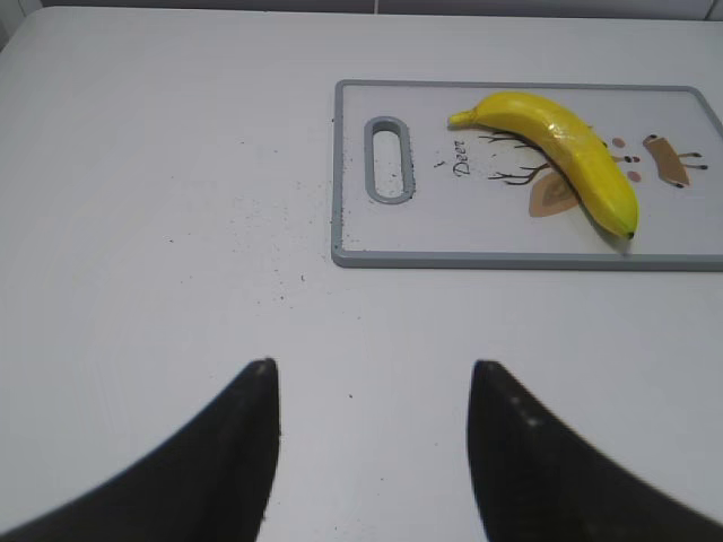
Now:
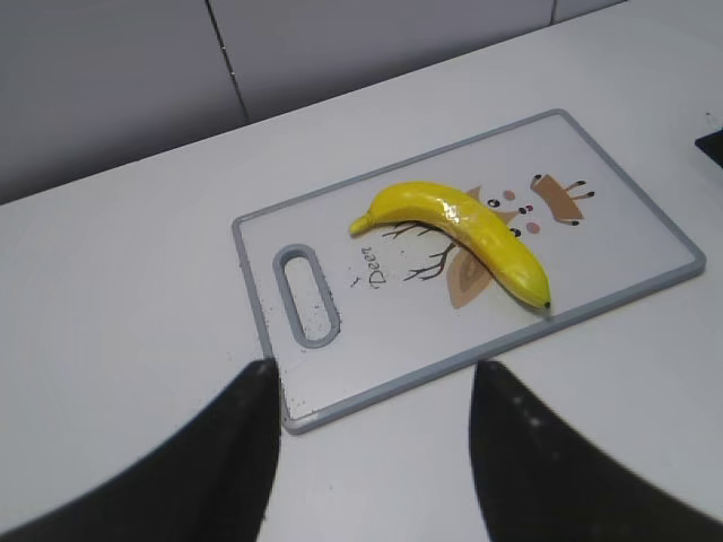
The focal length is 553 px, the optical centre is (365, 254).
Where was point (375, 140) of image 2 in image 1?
[498, 60]
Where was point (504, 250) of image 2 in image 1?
[602, 173]
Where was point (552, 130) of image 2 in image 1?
[680, 103]
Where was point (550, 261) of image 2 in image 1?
[642, 208]
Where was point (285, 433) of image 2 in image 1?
[329, 263]
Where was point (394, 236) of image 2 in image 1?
[490, 141]
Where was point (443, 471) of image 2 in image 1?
[473, 343]
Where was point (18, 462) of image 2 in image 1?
[74, 203]
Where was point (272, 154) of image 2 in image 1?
[394, 41]
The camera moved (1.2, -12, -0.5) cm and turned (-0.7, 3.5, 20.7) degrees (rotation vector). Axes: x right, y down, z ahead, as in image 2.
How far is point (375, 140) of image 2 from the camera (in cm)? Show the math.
Match in image 1: (498, 60)
Lens distortion: small
Corrected for the turn = (498, 60) rotated by (0.7, -3.5, -20.7) degrees = (386, 26)
Parallax in y = 26 − 140 = -114 px
Pixels from centre = 26 − 254 = -228 px
Depth = (focal length × move down − pixels from centre × move ahead) / parallax = (553 × (-12) − (-228) × (-0.5)) / (-114) = (-6636 − 114) / (-114) = -6750 / (-114) = 59.2 cm
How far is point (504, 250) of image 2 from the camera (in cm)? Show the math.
Match in image 1: (602, 173)
Lens distortion: small
Corrected for the turn = (602, 173) rotated by (0.7, -3.5, -20.7) degrees = (520, 97)
Parallax in y = 97 − 250 = -153 px
Pixels from centre = 97 − 254 = -157 px
Depth = (focal length × move down − pixels from centre × move ahead) / parallax = (553 × (-12) − (-157) × (-0.5)) / (-153) = (-6636 − 78.5) / (-153) = -6714.5 / (-153) = 43.9 cm
